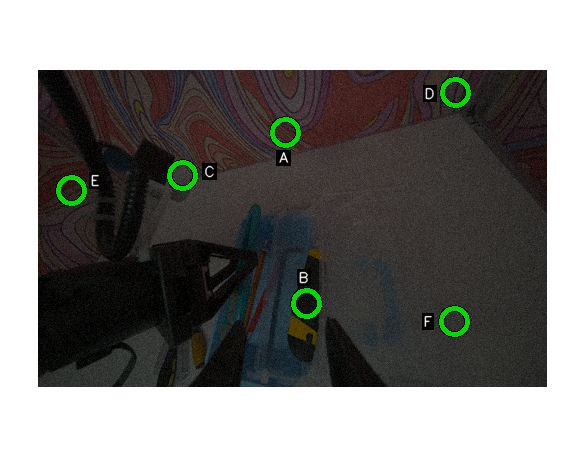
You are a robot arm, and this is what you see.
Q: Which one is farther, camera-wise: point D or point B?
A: point D
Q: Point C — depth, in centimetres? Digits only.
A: 15.8
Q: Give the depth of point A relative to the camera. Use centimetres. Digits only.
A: 55.8
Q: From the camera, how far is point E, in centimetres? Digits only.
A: 60.5
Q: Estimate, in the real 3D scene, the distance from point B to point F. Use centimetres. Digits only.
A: 22.5
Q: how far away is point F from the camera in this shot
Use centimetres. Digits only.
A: 26.3
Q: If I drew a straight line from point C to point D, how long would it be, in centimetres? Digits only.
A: 66.5
